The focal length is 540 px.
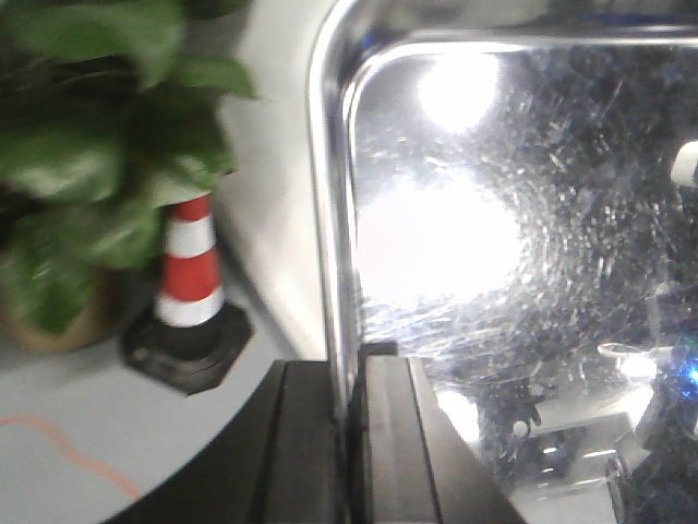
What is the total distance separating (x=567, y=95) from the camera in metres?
0.172

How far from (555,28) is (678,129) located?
52mm

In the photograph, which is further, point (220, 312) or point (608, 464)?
point (220, 312)

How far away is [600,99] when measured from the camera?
0.173 m

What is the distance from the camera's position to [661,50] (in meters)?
0.175

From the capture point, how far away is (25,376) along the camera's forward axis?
97.9 centimetres

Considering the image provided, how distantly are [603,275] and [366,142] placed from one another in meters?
0.088

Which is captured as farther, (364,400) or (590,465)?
(590,465)

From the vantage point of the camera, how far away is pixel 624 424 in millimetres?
176

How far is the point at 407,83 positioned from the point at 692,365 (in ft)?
0.429

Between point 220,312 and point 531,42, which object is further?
point 220,312

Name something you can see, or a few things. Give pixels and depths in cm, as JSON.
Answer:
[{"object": "silver tray", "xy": [491, 274], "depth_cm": 17.3}, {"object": "cone", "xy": [188, 274], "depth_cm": 119.4}]

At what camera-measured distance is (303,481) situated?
7.5 cm

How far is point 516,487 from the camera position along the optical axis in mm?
167

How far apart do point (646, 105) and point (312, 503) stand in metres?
0.166

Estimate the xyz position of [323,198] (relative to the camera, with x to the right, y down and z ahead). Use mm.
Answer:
(-3, -10, 129)

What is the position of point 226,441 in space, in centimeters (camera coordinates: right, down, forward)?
(-1.6, 3.1, 8.2)

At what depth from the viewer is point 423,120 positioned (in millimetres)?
167
